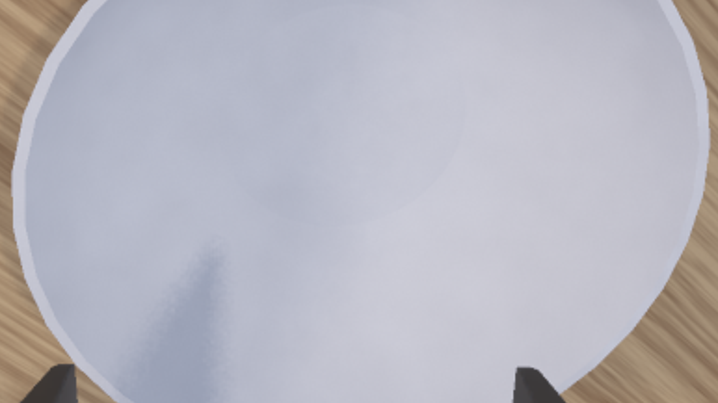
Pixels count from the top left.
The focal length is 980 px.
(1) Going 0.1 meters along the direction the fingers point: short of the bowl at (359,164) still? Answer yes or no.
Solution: Yes
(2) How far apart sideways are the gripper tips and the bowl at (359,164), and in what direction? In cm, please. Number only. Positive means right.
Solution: 1.9
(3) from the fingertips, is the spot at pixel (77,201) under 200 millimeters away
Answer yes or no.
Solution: Yes
